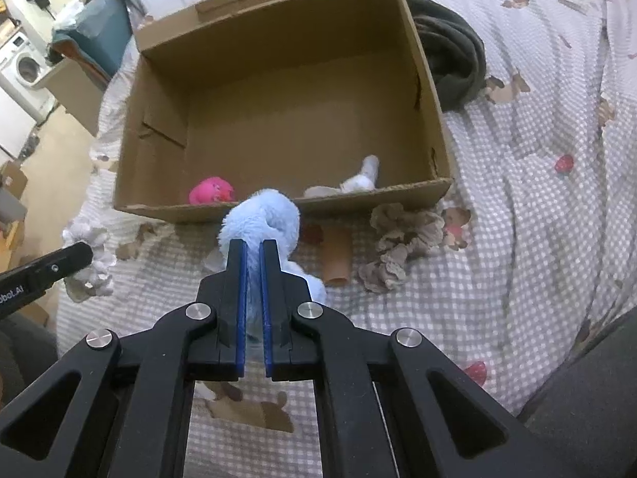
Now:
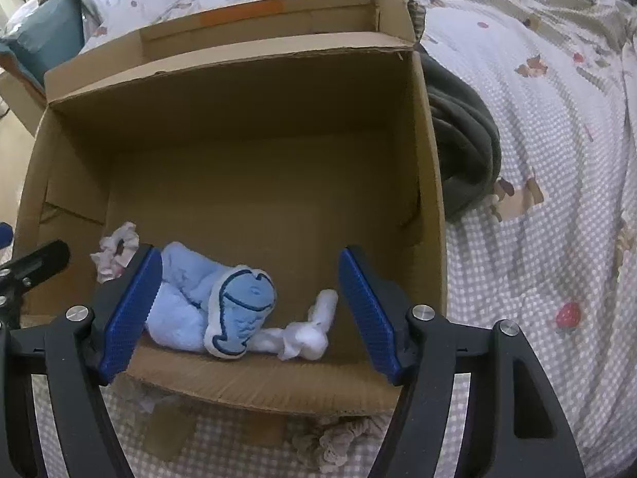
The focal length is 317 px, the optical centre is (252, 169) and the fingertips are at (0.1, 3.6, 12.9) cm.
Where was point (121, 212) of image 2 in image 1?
[198, 135]
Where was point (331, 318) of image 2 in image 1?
[376, 172]
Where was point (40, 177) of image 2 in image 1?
[139, 102]
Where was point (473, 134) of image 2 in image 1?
[458, 40]
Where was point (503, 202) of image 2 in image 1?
[494, 92]
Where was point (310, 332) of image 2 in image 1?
[361, 178]
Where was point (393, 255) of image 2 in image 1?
[412, 128]
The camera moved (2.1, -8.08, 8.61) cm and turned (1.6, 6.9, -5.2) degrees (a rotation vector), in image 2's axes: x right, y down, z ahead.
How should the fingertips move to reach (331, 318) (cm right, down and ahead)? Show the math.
Match in image 1: (376, 172)
Lens distortion: too large to triangulate
Estimated depth ≈ 19.1 cm
Right of the camera ≈ 5.3 cm
Down from the camera ≈ 10.0 cm
From the fingertips = (right, down, depth) - fingertips = (5.3, 10.0, 19.1) - (0.1, 3.6, 12.9) = (5.2, 6.4, 6.2) cm
Between the fingers? no
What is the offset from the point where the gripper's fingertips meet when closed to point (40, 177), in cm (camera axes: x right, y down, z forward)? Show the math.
Match in image 1: (139, 102)
Lens distortion: too large to triangulate
Estimated depth ≈ 21.8 cm
Right of the camera ≈ -17.4 cm
Down from the camera ≈ 0.7 cm
From the fingertips = (right, down, depth) - fingertips = (-17.4, 0.7, 21.8) - (0.1, 3.6, 12.9) = (-17.5, -2.9, 8.9) cm
Between the fingers? no
